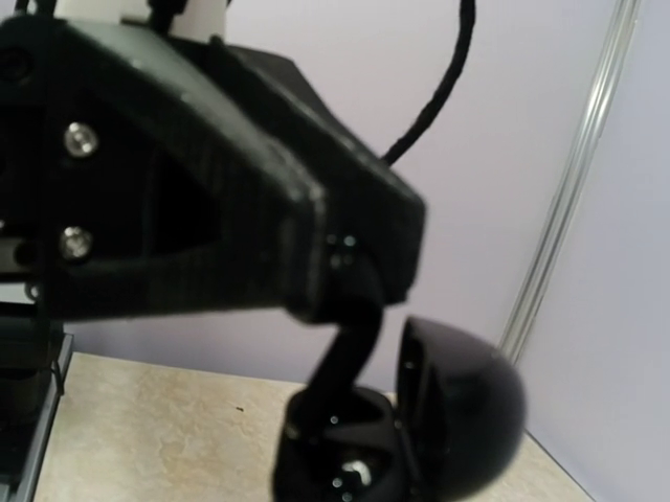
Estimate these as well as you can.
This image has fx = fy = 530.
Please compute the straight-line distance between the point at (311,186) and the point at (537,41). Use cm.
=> 86.2 cm.
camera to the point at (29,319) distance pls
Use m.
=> 0.440 m.
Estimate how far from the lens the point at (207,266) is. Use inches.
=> 3.2 in.
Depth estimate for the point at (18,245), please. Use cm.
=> 11.9 cm.
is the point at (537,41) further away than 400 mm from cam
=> Yes.
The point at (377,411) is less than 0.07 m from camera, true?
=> No.
